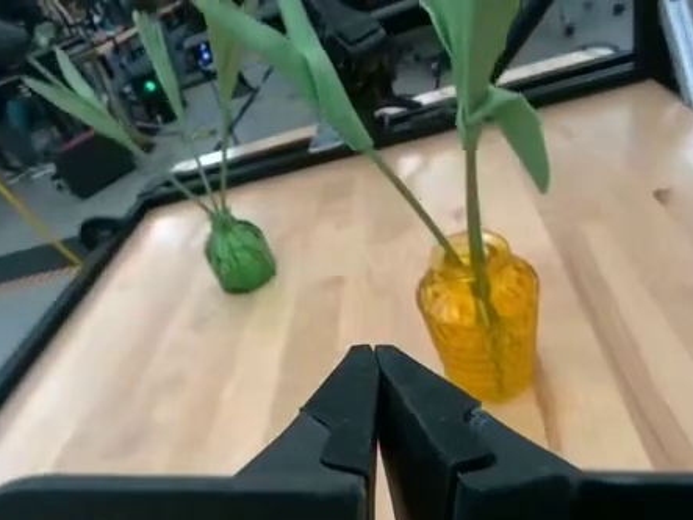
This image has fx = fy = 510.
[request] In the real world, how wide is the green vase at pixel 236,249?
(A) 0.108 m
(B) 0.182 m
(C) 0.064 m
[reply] (C) 0.064 m
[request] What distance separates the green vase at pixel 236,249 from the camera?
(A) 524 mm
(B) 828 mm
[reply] (A) 524 mm
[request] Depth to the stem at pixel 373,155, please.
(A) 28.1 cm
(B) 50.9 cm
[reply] (A) 28.1 cm
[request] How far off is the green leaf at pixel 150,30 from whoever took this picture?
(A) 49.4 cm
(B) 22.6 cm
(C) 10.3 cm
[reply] (A) 49.4 cm
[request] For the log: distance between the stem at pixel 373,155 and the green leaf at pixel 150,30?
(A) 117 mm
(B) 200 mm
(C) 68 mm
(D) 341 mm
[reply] (D) 341 mm
